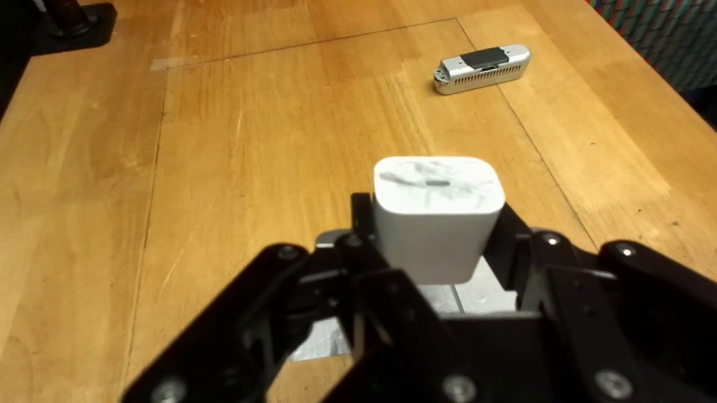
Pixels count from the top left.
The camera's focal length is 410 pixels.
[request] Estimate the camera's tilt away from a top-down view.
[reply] 36°.
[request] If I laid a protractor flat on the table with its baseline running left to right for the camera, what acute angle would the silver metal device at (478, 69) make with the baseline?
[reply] 14°.
